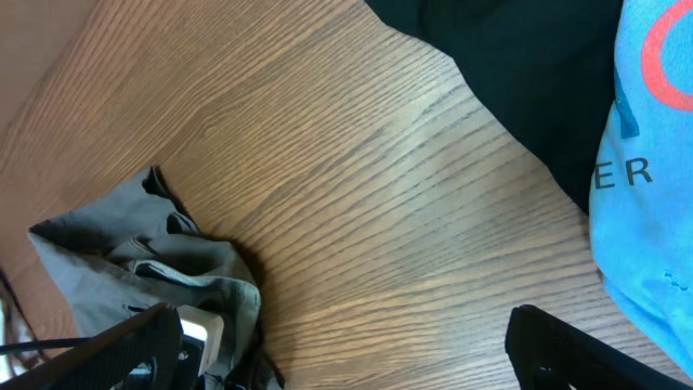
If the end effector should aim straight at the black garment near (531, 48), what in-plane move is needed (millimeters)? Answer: The planar move that aligns the end effector with the black garment near (531, 48) is 107 mm to the right and 64 mm up.
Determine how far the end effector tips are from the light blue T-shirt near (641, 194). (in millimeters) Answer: The gap from the gripper tips to the light blue T-shirt is around 185 mm.
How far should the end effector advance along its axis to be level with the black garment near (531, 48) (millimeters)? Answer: Measured along the approach axis, the fingertips are short of the black garment near (531, 48) by 145 mm.
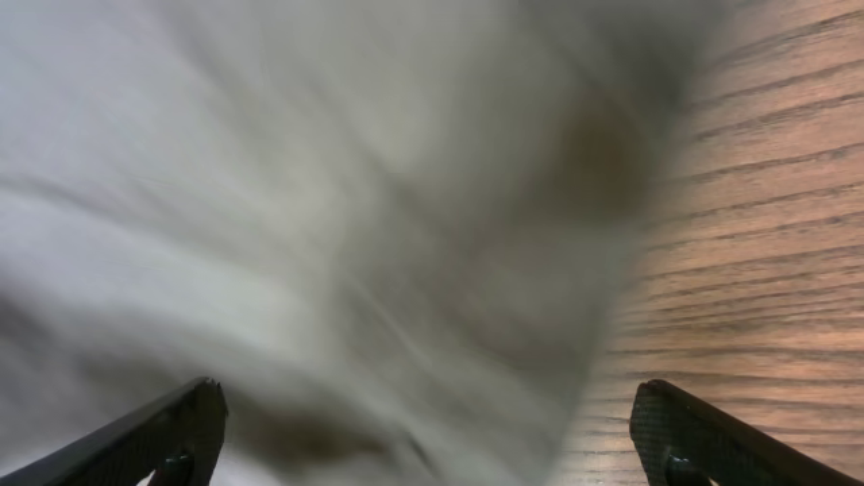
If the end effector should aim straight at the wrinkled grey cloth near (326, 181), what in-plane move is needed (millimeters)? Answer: The planar move that aligns the end effector with the wrinkled grey cloth is 33 mm to the left and 29 mm up.
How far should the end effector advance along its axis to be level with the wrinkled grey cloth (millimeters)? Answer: Measured along the approach axis, the fingertips are short of the wrinkled grey cloth by 66 mm.
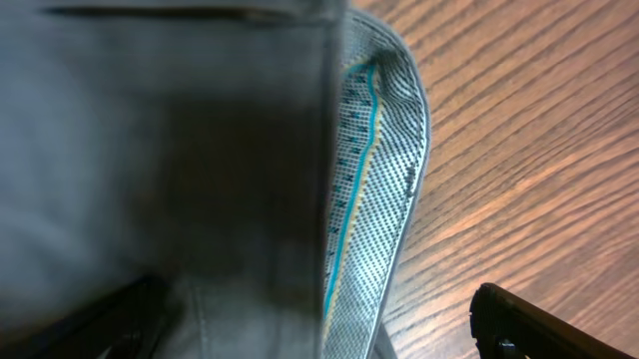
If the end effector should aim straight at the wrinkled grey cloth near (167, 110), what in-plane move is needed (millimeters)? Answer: The planar move that aligns the end effector with the wrinkled grey cloth is 66 mm to the left and 38 mm up.
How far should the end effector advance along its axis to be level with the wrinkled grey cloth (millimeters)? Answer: Measured along the approach axis, the fingertips are short of the wrinkled grey cloth by 69 mm.
